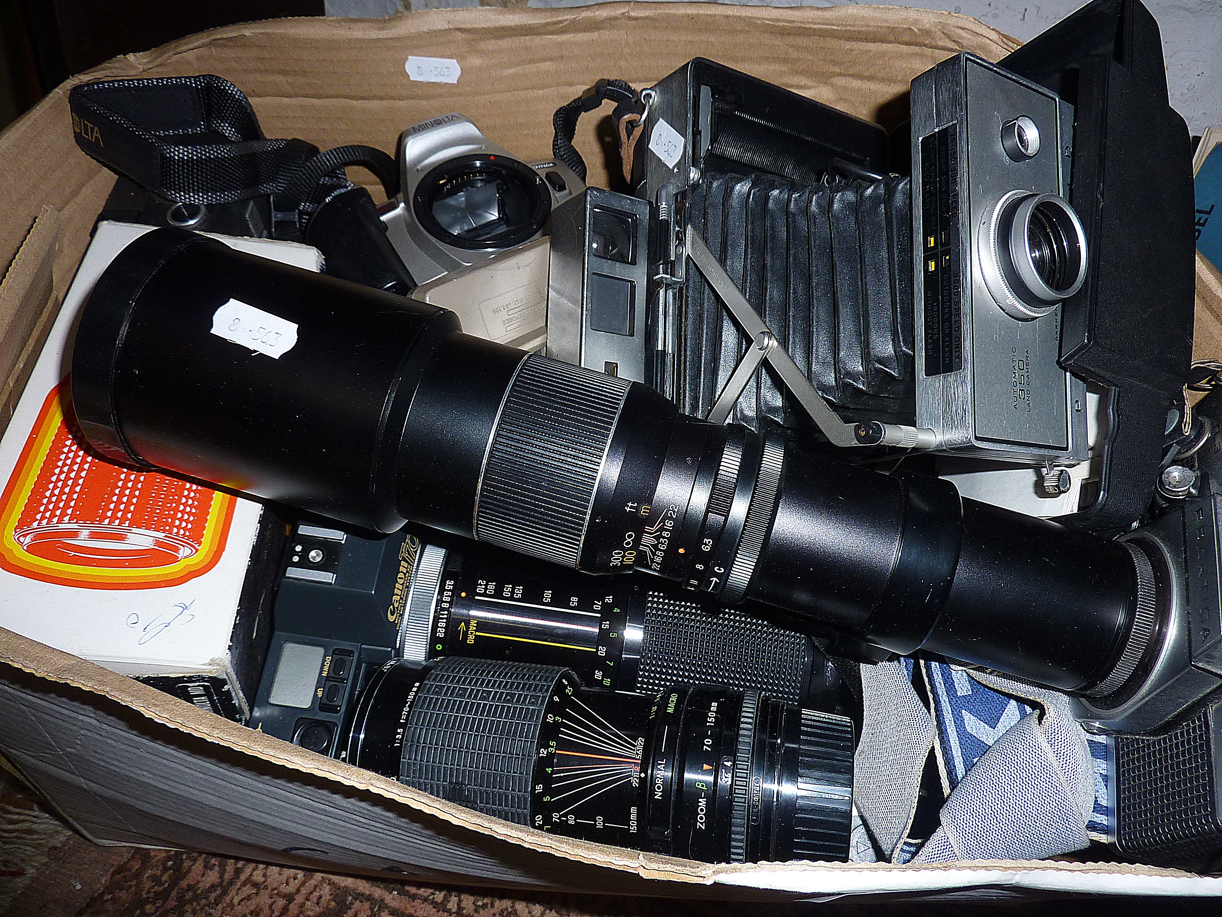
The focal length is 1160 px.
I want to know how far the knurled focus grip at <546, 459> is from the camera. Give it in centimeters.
About 36.1 cm

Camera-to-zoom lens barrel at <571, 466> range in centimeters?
About 36.2 cm

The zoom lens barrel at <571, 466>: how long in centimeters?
About 35.4 cm

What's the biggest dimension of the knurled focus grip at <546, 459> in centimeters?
About 6.0 cm

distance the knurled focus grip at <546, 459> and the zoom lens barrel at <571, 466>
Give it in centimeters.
About 0.8 cm

